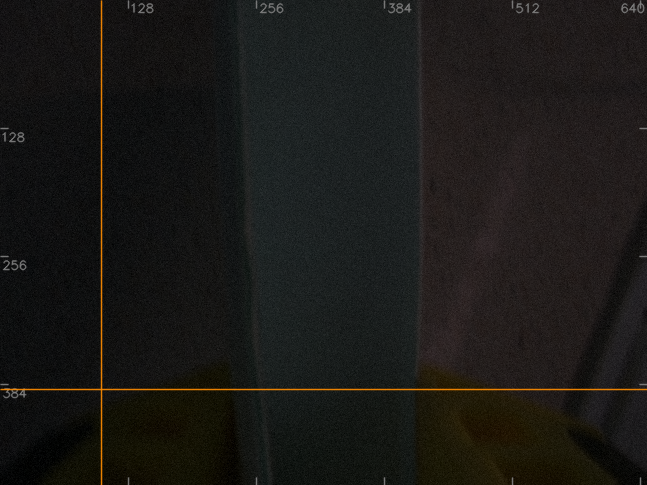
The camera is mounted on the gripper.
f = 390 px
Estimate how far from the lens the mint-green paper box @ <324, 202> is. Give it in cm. ~7.2cm.
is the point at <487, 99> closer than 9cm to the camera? No.
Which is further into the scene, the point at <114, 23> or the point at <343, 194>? The point at <114, 23>.
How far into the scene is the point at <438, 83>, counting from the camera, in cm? ~18.0cm.
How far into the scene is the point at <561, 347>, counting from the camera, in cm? ~18.5cm.
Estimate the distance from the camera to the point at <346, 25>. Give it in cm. ~7.1cm.
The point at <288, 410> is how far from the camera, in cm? ~7.2cm.
